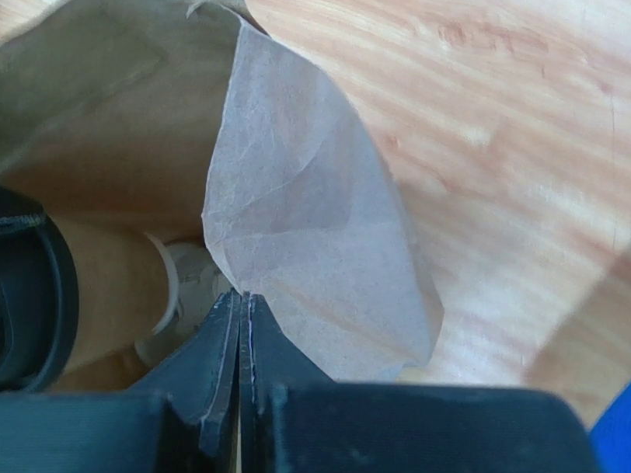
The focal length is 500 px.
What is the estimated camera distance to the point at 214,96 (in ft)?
0.63

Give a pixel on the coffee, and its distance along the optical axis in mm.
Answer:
(100, 280), 215 mm

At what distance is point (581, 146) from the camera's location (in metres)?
0.41

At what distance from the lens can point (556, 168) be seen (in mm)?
417

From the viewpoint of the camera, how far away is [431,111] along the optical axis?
43.6 cm

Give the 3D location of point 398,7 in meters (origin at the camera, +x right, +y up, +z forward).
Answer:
(0.069, 0.197, 0.446)

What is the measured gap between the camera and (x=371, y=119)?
445 mm

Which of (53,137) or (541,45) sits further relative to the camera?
(541,45)

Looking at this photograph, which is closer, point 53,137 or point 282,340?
point 282,340

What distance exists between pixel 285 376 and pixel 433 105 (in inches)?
15.38

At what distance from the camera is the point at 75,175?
215 millimetres

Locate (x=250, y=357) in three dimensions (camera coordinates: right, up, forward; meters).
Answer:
(-0.012, -0.023, 0.092)

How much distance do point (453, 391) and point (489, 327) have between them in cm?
40.7

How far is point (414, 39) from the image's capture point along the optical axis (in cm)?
44.2

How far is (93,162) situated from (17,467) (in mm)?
206

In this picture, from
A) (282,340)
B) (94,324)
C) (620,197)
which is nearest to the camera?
(282,340)

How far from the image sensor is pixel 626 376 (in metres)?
0.40

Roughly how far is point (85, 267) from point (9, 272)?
3.6 centimetres
